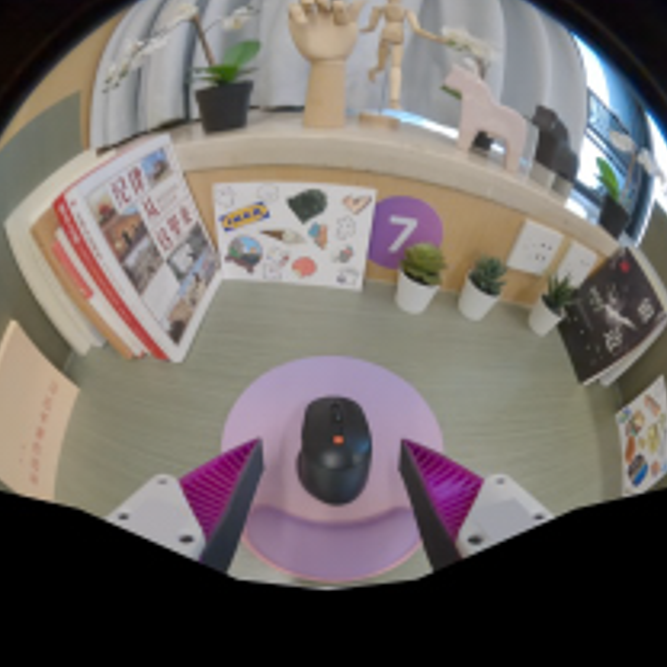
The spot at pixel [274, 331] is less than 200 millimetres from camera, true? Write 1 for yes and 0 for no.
0
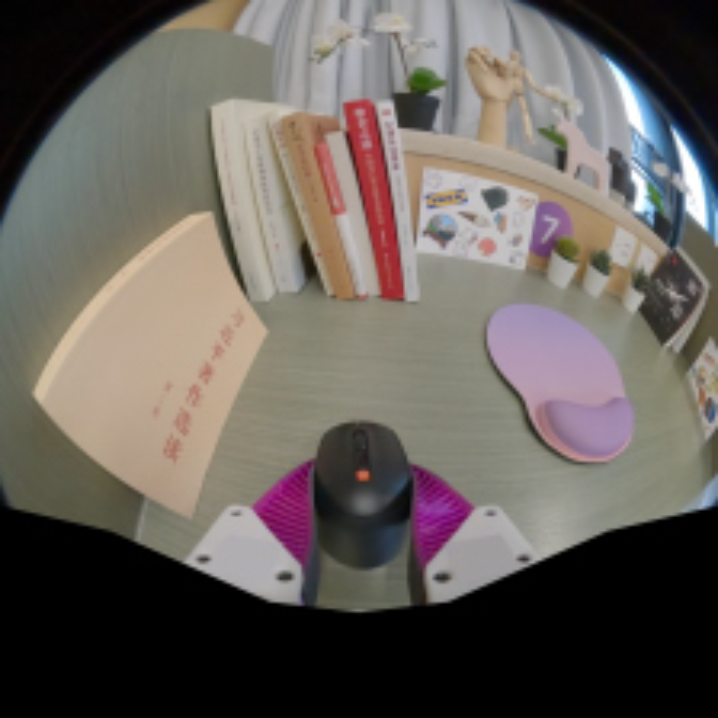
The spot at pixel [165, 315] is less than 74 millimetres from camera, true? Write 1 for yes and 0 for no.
0
